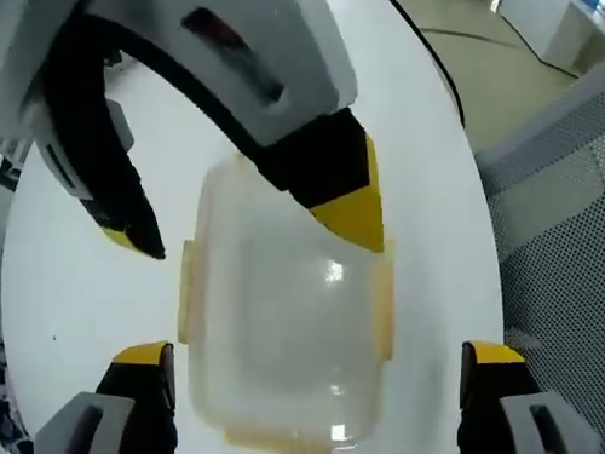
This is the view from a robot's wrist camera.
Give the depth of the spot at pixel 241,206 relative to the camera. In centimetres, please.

The spot at pixel 241,206 is at a depth of 22.9 cm.

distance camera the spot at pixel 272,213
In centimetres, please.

The estimated depth of the spot at pixel 272,213 from the camera is 22.1 cm.

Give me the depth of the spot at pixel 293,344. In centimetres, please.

From the lens, the spot at pixel 293,344 is about 18.9 cm away.

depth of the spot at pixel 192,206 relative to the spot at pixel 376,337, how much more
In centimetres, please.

The camera's distance to the spot at pixel 192,206 is greater than its distance to the spot at pixel 376,337 by 6.3 cm.

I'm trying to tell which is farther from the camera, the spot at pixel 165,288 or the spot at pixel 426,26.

Ranking the spot at pixel 165,288 and the spot at pixel 426,26 by depth, the farther comes out as the spot at pixel 426,26.

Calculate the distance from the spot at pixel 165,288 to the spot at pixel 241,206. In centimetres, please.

As the crow flies, the spot at pixel 165,288 to the spot at pixel 241,206 is 11.3 cm.

